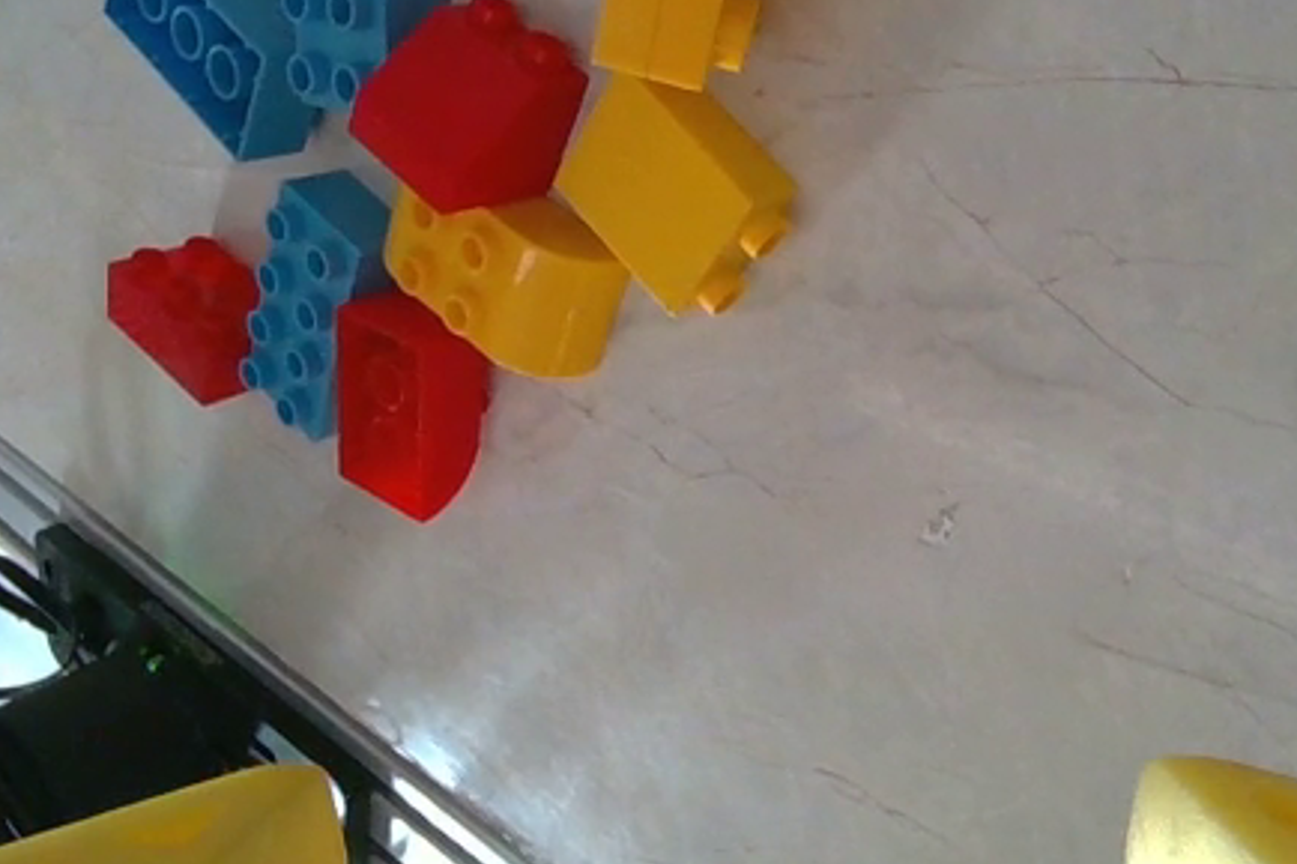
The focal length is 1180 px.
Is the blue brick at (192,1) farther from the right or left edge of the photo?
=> Right
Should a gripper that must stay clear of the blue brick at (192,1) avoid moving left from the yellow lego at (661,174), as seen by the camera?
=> Yes
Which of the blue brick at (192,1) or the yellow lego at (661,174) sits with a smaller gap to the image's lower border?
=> The yellow lego
